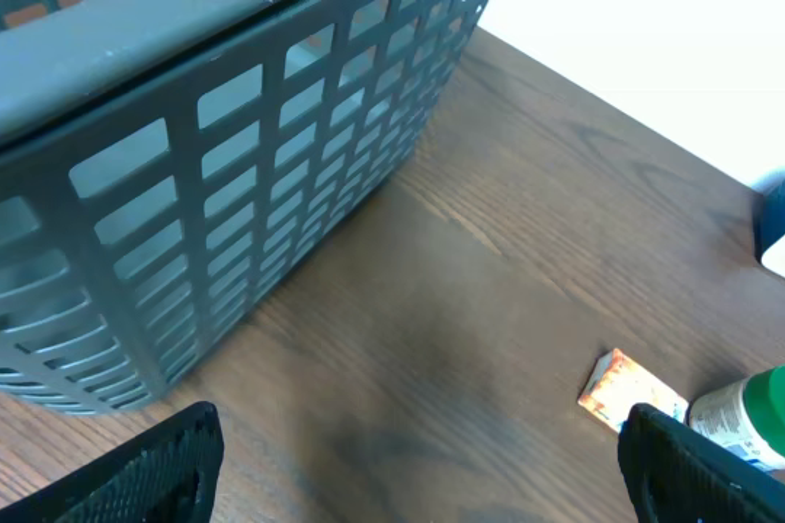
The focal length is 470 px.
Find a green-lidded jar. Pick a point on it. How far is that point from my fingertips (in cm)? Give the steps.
Where the fingertips would meet: pixel (413, 428), depth ≈ 9.5 cm
Green-lidded jar: pixel (774, 416), depth ≈ 32.6 cm
Forward = object depth - fingertip depth = 32.6 - 9.5 = 23.1 cm
Right of the fingertips ≈ 24.9 cm
Down from the fingertips ≈ 7.4 cm
Distance = sqrt(forward^2 + right^2 + down^2) = sqrt(23.1^2 + 24.9^2 + 7.4^2) = 34.8 cm
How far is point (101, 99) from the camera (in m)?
0.081
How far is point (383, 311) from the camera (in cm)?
37.3
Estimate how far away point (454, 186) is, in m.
0.466
